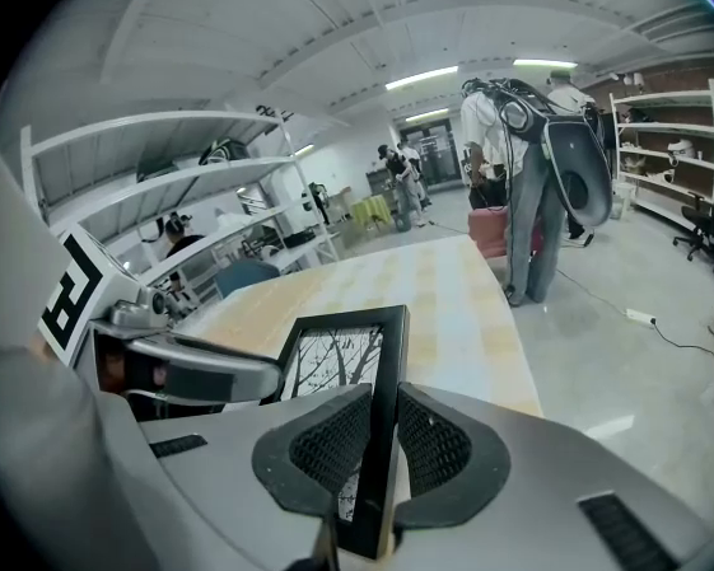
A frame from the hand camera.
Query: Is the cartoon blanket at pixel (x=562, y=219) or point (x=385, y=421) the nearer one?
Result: no cartoon blanket visible
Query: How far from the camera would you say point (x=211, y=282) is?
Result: around 69.5 inches
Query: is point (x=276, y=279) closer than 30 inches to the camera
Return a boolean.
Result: true
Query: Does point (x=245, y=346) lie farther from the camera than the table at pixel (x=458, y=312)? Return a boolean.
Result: true
